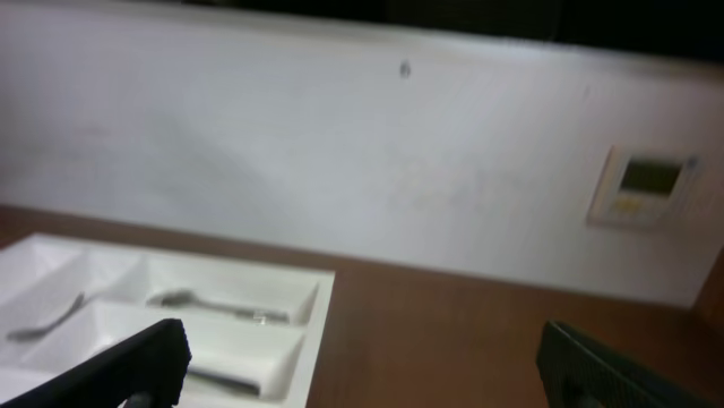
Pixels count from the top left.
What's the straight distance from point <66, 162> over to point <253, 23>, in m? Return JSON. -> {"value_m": 0.445}
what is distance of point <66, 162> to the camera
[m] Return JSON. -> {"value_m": 0.675}
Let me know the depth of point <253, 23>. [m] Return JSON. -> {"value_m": 0.568}
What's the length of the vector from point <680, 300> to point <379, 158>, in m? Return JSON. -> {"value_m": 0.591}
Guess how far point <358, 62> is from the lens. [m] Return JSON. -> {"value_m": 0.571}
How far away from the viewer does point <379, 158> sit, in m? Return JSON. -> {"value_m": 0.616}
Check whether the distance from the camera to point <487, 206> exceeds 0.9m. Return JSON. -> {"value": false}
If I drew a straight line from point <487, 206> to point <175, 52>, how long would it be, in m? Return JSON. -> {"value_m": 0.575}
